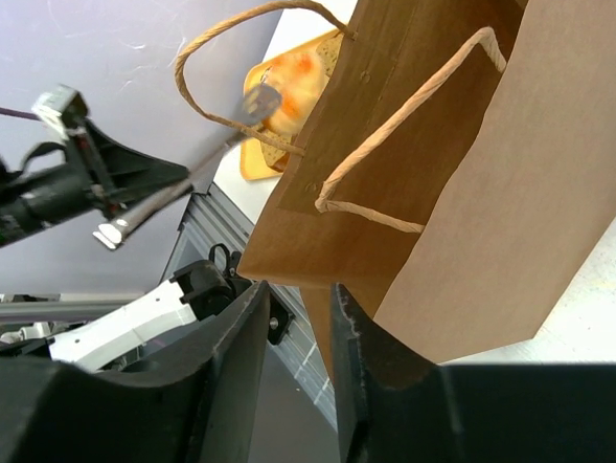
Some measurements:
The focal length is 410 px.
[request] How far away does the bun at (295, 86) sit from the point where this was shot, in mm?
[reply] approx. 506 mm
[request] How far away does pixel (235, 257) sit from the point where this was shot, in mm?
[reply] approx. 788 mm
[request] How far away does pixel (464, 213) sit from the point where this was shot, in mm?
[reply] approx. 197 mm
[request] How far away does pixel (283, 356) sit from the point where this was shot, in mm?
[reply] approx. 681 mm
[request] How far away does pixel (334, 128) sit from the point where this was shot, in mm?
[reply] approx. 265 mm
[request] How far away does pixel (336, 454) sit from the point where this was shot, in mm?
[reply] approx. 584 mm
